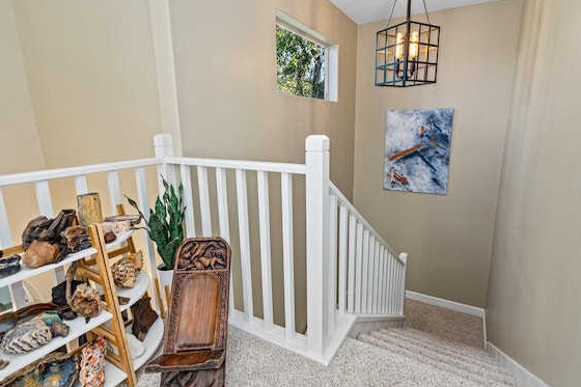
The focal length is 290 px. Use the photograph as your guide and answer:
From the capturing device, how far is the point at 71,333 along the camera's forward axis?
1.15 meters

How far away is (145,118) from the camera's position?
6.65 feet

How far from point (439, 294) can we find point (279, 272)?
2642 mm

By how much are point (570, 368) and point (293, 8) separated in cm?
302

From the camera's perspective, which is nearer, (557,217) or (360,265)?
(557,217)

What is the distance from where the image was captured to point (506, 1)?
118 inches

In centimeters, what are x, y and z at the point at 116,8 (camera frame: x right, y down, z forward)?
(-113, -121, 189)

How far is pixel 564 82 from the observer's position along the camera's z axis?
4.94 feet

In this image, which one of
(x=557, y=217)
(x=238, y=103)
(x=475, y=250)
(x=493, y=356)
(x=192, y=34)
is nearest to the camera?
(x=557, y=217)

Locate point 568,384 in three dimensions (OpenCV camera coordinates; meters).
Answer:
(1.20, 0.82, 1.25)

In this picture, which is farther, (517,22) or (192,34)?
(517,22)

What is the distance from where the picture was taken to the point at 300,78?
3.01 metres

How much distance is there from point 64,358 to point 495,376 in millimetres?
2419

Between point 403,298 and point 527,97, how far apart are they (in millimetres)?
2324

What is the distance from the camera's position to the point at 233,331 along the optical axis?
1764 mm

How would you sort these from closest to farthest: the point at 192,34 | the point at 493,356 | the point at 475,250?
the point at 192,34 < the point at 493,356 < the point at 475,250

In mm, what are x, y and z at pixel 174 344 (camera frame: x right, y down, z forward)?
(-515, 675, 1326)

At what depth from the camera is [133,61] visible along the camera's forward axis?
1.95 metres

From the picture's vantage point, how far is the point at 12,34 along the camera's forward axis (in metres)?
2.08

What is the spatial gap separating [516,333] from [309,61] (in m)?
3.01

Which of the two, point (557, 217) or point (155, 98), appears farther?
point (155, 98)

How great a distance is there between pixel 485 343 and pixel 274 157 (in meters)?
3.23

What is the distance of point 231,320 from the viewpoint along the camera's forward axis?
6.06 feet
